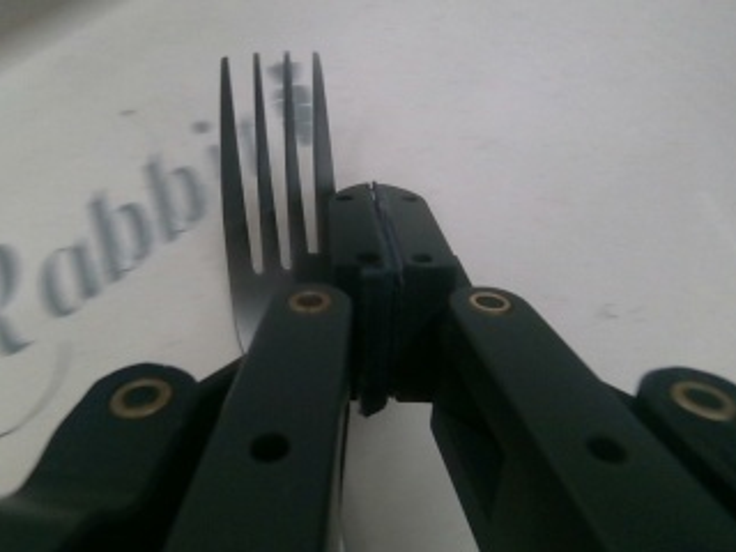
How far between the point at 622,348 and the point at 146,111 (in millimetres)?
120

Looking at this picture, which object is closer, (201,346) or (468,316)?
(468,316)

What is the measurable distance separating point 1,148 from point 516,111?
11.3 cm

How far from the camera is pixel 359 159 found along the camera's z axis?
11.2cm

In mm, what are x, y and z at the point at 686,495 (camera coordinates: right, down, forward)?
(30, 21, 49)

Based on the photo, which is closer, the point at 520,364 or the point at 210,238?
the point at 520,364

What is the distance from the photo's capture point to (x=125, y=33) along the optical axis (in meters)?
0.102

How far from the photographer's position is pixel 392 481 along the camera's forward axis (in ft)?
0.344

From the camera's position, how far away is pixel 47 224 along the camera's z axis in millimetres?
94

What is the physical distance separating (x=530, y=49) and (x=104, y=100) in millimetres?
100

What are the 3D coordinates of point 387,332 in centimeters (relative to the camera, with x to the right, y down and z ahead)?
(0.3, 0.9, 8.3)

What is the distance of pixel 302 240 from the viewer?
0.327 ft

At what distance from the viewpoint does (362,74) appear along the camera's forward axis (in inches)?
4.50

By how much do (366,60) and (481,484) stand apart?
0.092 m

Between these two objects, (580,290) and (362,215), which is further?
(580,290)

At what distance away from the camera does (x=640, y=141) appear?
131 millimetres

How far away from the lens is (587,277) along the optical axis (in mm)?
122

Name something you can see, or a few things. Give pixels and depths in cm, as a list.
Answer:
- fork (265, 178): 10.5 cm
- tray (596, 139): 12.8 cm
